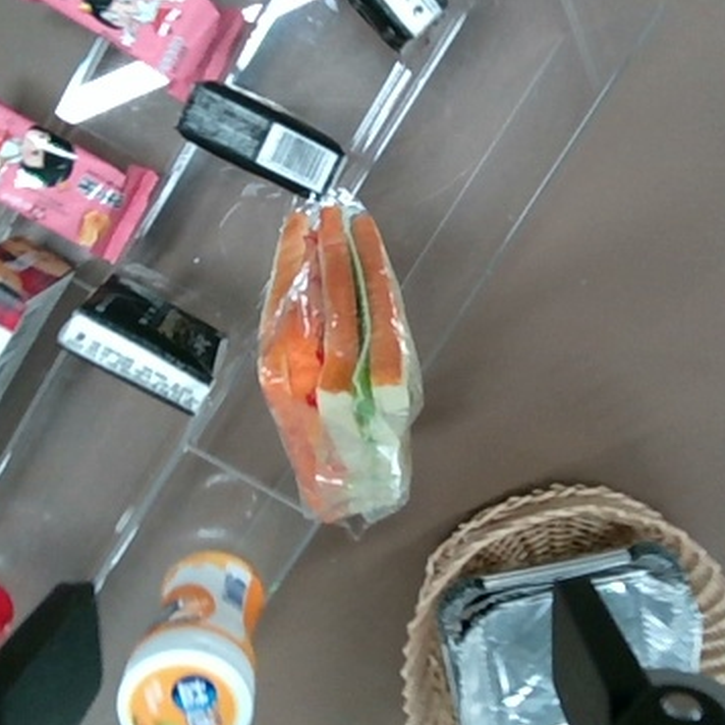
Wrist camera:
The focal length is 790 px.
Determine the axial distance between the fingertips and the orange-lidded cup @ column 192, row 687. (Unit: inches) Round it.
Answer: The orange-lidded cup @ column 192, row 687 is 6 in ahead.
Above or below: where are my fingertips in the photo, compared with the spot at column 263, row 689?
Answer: In the photo, the fingertips are above the spot at column 263, row 689.
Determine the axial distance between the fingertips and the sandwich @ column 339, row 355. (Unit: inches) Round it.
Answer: The sandwich @ column 339, row 355 is 5 in ahead.
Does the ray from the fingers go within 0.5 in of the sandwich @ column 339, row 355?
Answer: No
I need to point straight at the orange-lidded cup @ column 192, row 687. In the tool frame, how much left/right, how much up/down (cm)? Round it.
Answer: You'd move 7 cm left and 12 cm down.
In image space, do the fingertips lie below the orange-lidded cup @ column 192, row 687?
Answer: No.
